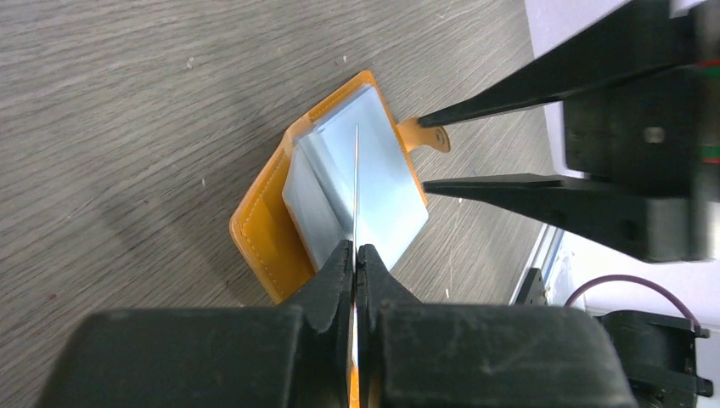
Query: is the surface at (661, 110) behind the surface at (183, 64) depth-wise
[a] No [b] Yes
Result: a
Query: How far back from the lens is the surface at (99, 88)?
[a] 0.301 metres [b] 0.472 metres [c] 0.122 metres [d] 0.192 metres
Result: c
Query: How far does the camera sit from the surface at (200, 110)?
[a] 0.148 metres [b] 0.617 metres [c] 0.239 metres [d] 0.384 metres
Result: a
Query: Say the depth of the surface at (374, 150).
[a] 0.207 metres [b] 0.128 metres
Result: a
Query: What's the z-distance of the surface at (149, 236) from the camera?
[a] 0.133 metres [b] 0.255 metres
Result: a
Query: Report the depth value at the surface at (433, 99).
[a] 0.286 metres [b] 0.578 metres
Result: a
